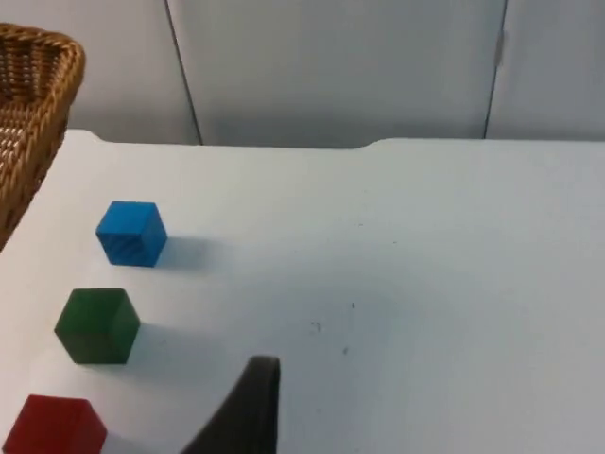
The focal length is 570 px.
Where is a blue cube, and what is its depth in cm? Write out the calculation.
Location: (132, 234)
Edge pixels: (95, 230), (166, 236)
Size in pixels = √((166 - 95)² + (236 - 230)²) = 71 px
True size ≈ 7.7 cm
Depth = focal length · true size / size in pixels = 570 · 7.7 / 71 = 61.8 cm
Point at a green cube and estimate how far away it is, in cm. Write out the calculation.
Location: (97, 324)
Edge pixels: (56, 326), (139, 326)
Size in pixels = 139 - 56 = 83 px
True size ≈ 7.6 cm
Depth = focal length · true size / size in pixels = 570 · 7.6 / 83 = 52.2 cm
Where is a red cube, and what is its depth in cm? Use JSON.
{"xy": [53, 428], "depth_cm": 43.4}
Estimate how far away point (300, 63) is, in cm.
77.1
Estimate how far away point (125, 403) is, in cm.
50.2
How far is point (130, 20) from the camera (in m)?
0.760
